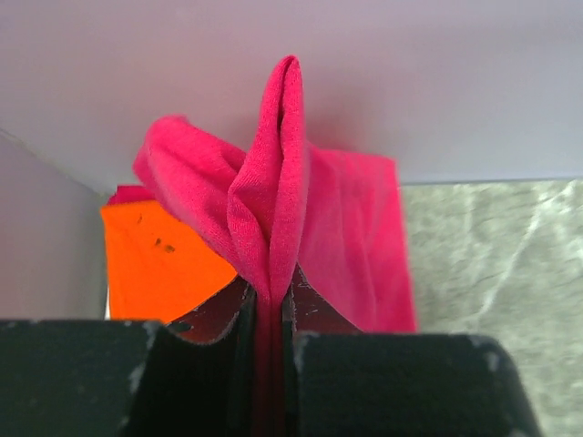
Input: Where along the depth axis is the surface at (308, 59), counting from the camera?
Output: Approx. 19.8cm.
Input: Check whether the surface at (22, 248) lies at a greater depth than the surface at (465, 238). Return a boolean.
Output: False
Input: Range to the surface at (117, 99)?
Output: Approx. 23.0cm.
Input: From where this photo was taken, how far away is the surface at (169, 72)?
Output: Approx. 20.6cm.
Input: Distance of the surface at (190, 41) from the lens?
Output: Approx. 18.5cm.
Input: What's the camera depth reading for the surface at (576, 330)?
Output: Approx. 32.7cm.
Input: Measure the surface at (190, 41) to the surface at (308, 59), straight line.
Output: Approx. 6.4cm.
